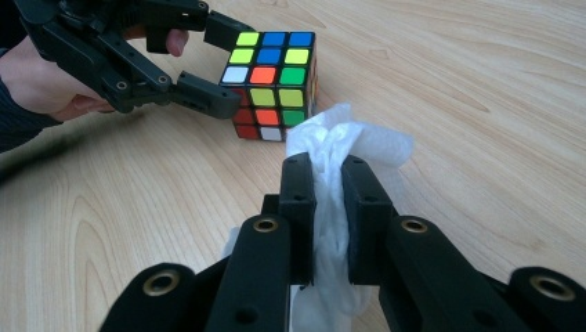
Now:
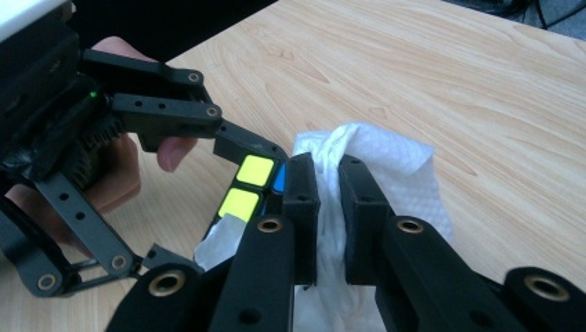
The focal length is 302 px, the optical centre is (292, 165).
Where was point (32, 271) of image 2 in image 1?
moved
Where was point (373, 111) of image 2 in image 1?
[375, 53]
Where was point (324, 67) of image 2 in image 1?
[320, 12]
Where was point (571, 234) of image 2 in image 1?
out of view
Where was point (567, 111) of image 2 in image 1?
out of view
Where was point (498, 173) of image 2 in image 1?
[513, 108]
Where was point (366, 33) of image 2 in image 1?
out of view
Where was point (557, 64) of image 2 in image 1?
out of view
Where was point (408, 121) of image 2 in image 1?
[413, 61]
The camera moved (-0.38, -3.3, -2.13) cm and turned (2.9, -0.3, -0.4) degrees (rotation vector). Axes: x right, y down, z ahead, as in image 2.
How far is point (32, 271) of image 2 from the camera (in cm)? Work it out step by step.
In image 1: it moved, so can't triangulate
Depth ≈ 10.3 cm
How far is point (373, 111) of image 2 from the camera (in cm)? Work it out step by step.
In image 1: (375, 53)
Lens distortion: small
Without the rotation = (375, 53) rotated by (-2.9, 0.3, 0.4) degrees = (376, 71)
Disparity in y = 71 − 111 = -40 px
Pixels from centre = 71 − 165 = -94 px
Depth = (focal length × move down − pixels from centre × move ahead) ÷ disparity = (302 × (-3.3) − (-94) × (-2.13)) ÷ (-40) = (-996.6 − 200.22) ÷ (-40) = -1196.82 ÷ (-40) = 29.9 cm
